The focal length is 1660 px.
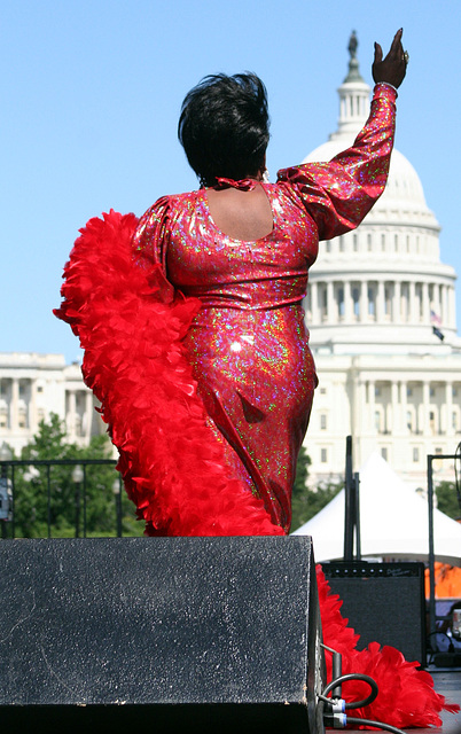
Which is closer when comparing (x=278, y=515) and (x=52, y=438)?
(x=278, y=515)

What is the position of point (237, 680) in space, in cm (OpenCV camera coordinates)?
(1, 38, 203)

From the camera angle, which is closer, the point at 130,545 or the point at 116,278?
the point at 130,545

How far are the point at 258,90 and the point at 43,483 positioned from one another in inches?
1670

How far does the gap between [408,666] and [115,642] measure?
3.49 ft

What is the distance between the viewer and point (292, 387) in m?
3.06

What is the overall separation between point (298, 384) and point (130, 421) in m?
0.34

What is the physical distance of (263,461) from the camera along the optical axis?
305cm

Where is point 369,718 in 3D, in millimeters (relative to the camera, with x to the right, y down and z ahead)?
(247, 623, 2945)

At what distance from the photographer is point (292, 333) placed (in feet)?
10.2

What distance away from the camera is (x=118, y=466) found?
2984mm

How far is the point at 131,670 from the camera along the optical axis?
2047 mm

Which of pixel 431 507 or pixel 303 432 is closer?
pixel 303 432

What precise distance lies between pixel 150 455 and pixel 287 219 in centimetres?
58

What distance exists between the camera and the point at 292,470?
3.10 meters

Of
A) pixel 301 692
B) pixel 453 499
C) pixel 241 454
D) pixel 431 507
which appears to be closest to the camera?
pixel 301 692

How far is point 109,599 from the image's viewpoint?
210 cm

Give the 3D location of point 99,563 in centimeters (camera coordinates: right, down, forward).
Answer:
(-17, 25, 214)

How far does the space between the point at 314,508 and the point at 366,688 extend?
6909cm

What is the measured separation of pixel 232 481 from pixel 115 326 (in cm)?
37

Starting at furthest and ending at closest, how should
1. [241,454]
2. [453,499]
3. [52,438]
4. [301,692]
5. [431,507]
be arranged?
1. [453,499]
2. [52,438]
3. [431,507]
4. [241,454]
5. [301,692]

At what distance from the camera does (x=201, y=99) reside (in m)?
3.26

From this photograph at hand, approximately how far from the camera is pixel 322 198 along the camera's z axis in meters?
3.24
